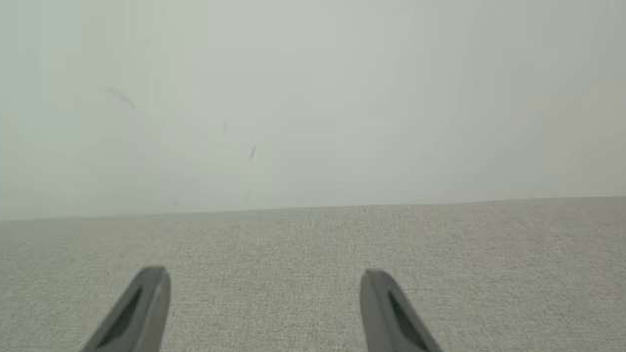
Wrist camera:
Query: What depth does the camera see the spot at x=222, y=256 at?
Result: It's about 36.0 centimetres away.
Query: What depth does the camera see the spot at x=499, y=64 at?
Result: It's about 60.0 centimetres away.
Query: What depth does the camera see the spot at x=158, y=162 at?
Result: It's about 64.5 centimetres away.
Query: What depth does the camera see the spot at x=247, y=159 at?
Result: It's about 64.4 centimetres away.
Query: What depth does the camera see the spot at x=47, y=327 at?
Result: It's about 28.8 centimetres away.
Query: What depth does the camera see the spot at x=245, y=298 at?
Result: It's about 30.5 centimetres away.
